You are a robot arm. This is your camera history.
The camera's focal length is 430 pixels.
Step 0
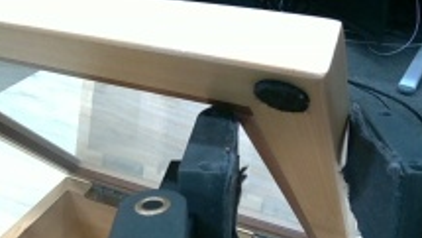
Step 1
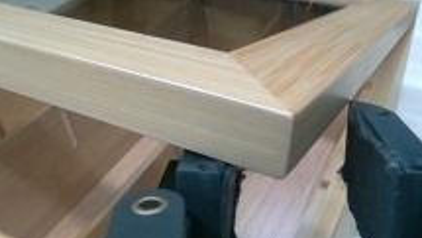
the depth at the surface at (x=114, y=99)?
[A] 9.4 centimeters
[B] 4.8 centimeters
A

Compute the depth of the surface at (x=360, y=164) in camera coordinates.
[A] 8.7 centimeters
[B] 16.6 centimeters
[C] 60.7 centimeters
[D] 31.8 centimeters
A

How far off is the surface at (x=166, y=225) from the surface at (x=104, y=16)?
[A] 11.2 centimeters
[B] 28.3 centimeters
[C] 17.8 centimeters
B

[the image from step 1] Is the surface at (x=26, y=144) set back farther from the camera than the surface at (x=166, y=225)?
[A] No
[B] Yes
B

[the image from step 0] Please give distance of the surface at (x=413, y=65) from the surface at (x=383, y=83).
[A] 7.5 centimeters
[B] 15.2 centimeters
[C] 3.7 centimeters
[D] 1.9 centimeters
B

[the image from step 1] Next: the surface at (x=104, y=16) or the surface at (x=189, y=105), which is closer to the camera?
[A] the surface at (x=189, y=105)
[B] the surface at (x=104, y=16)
A

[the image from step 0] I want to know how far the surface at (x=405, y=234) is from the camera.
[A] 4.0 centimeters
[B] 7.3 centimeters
B

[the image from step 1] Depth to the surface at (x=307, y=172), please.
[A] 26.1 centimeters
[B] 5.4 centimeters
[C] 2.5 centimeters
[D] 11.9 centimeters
A

